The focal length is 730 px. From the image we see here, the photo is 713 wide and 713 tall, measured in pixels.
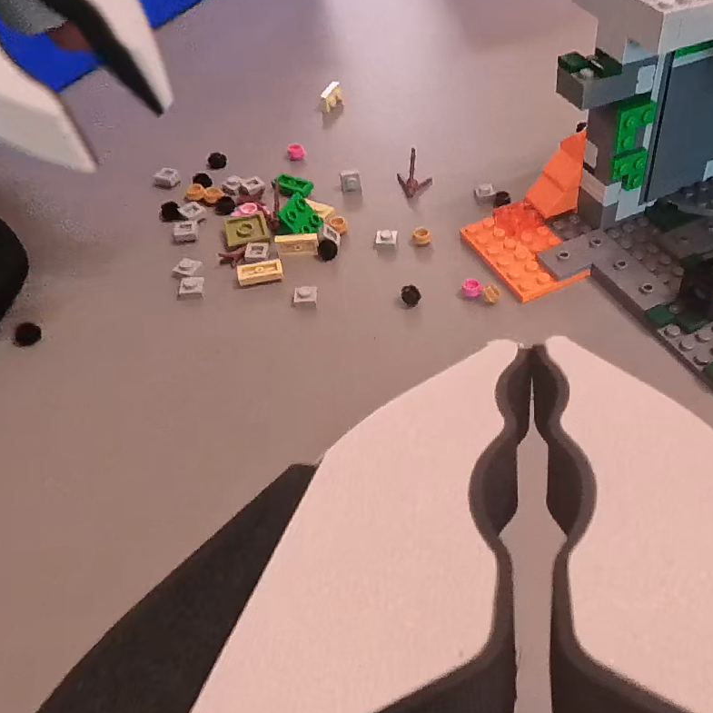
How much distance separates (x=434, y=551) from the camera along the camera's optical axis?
82mm

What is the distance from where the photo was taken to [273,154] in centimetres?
36.1

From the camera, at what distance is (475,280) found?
27.7 cm

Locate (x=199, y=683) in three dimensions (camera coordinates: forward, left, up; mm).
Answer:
(72, 14, -31)

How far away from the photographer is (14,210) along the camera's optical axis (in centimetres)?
34.8

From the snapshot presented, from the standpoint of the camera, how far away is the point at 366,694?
0.067 m

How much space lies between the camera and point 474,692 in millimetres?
67

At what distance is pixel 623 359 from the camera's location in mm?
246

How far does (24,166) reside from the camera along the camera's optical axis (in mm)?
371

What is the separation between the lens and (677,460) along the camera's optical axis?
0.088 metres
